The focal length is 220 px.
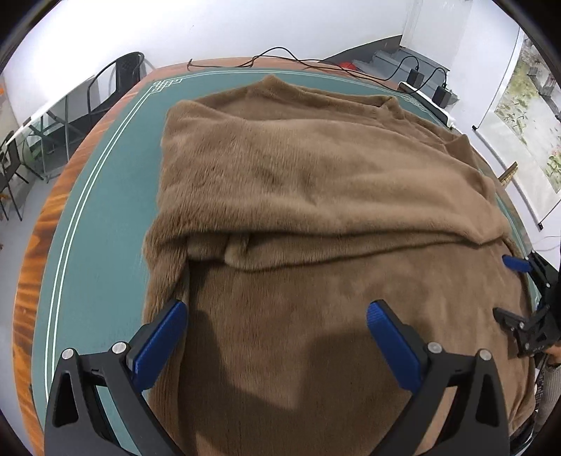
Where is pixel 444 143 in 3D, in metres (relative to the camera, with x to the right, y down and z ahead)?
(0.301, -0.170, 0.269)

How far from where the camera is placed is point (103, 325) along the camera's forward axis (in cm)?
10.7

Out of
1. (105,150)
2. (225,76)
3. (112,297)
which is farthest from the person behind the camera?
(225,76)

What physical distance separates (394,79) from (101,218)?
201.6 centimetres

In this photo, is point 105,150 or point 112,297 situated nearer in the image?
point 112,297

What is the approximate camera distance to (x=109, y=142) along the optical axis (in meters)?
0.21

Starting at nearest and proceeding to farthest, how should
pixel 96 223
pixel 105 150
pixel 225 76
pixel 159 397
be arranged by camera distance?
pixel 159 397 → pixel 96 223 → pixel 105 150 → pixel 225 76

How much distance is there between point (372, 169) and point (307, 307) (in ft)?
0.41

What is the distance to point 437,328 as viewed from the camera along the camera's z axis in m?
0.12

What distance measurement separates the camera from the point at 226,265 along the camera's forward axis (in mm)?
134

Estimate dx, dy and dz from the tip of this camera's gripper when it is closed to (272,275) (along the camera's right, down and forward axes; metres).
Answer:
(-0.002, -0.012, 0.002)

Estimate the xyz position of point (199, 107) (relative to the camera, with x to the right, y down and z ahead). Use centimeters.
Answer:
(-8.1, -13.7, 18.5)

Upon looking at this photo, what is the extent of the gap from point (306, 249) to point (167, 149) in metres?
0.14

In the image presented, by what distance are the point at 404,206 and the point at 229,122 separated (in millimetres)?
153

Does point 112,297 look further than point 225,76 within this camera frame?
No

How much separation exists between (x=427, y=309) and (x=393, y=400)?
2.80 inches

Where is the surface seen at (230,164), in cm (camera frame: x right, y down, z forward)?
(-2.9, -4.7, 13.0)

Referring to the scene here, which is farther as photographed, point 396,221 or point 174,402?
point 396,221

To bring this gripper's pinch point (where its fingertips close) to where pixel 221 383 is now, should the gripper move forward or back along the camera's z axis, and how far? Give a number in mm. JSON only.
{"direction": "back", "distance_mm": 29}

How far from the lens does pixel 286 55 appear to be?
1.32m

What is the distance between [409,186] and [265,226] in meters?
0.13

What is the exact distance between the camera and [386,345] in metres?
0.08

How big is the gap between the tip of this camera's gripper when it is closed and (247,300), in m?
0.02

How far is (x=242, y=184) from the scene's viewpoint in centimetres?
12.4

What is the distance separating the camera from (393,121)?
27.9cm

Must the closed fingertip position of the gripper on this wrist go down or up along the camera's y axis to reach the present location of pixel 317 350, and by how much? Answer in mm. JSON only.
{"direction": "down", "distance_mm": 31}

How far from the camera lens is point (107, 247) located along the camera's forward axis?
0.455 feet
